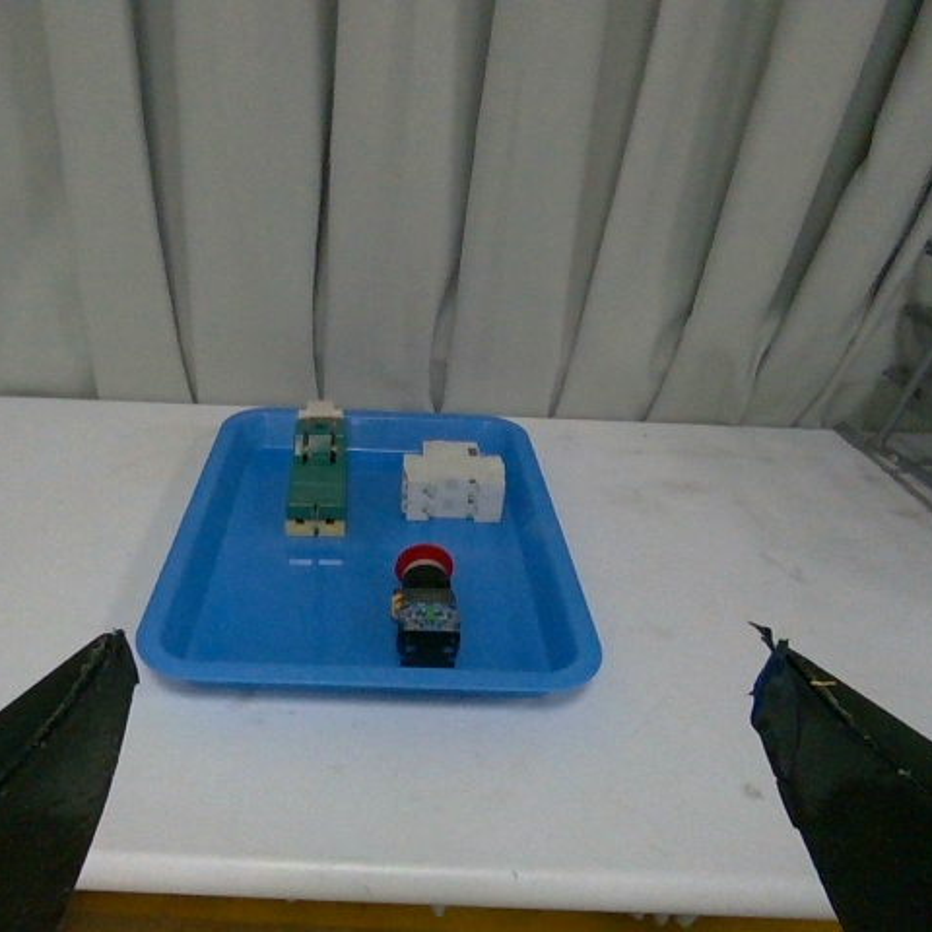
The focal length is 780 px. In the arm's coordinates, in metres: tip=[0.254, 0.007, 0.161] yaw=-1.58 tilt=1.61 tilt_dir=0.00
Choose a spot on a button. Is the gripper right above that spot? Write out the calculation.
Button: at (426, 608)
Where the gripper would land: below the image
Gap right in the image ≈ 0.032 m
Gap up in the image ≈ 0.285 m
Image right, in the arm's axes = (cos(yaw), sin(yaw)) = (cos(-1.58), sin(-1.58)) = (-0.009, -1.000)
Image up, in the arm's axes = (-sin(yaw), cos(yaw)) = (1.000, -0.009)
Move = gap right × image right + gap up × image up = 0.032 × (-0.009, -1.000) + 0.285 × (1.000, -0.009) = (0.285, -0.035) m
Goal = tip + move = (0.254, 0.007) + (0.285, -0.035) = (0.539, -0.028) m
Length of the move = √(0.285² + (-0.035)²) = 0.287 m
Lined up (within 0.02 m)? 0.287 ≥ 0.02, so no
